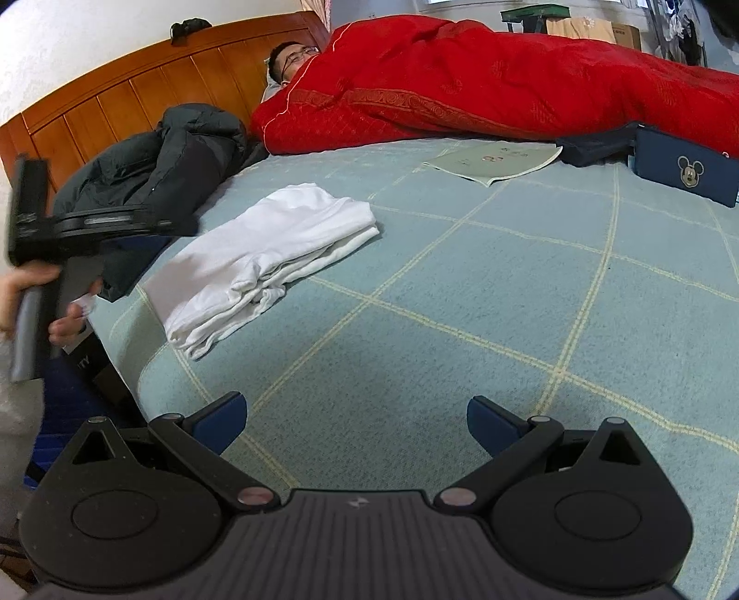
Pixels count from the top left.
Input: Which of these two is further from the camera: the white garment @ column 273, row 259, the dark jacket @ column 157, row 157?
Output: The dark jacket.
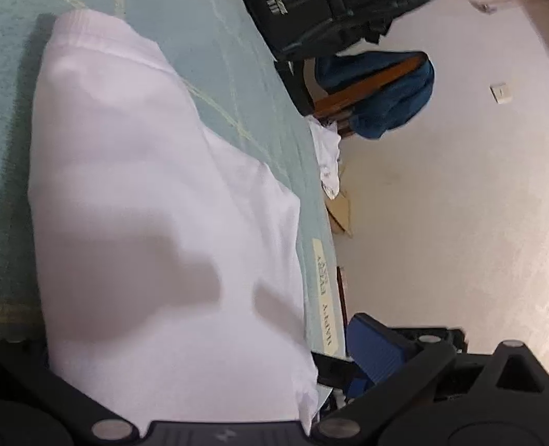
Input: Which of these two is further from the camera: the wooden chair @ column 370, row 85, the white folded garment @ column 147, row 197?
Output: The wooden chair.
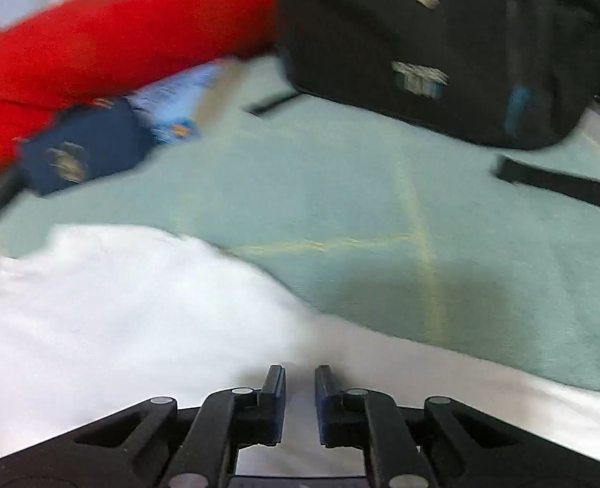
Input: Which of these two is further from the camera: point column 345, row 296, the sheet @ column 413, row 206?
Output: The sheet @ column 413, row 206.
